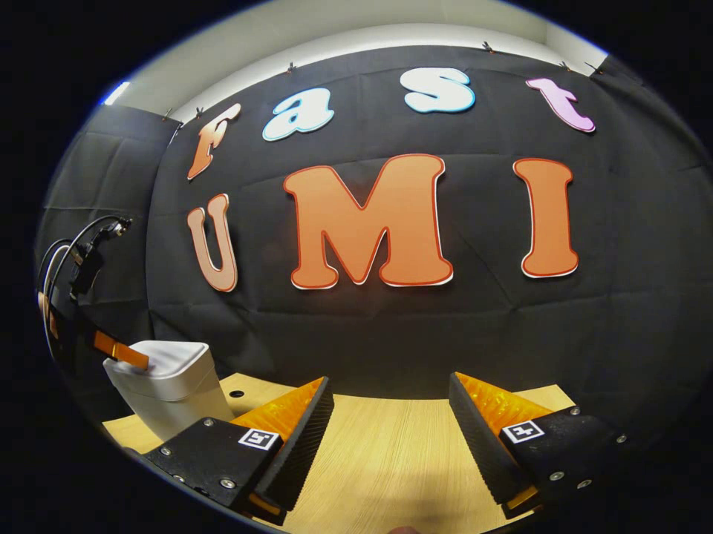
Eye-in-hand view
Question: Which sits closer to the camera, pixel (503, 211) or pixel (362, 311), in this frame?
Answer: pixel (503, 211)

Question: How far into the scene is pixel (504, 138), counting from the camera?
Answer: around 0.373 m

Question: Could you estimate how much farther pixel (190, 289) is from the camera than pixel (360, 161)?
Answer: around 0.216 m

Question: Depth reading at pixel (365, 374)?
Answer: around 0.541 m

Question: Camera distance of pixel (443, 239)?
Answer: around 0.435 m

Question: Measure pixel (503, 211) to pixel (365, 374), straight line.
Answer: around 0.531 m

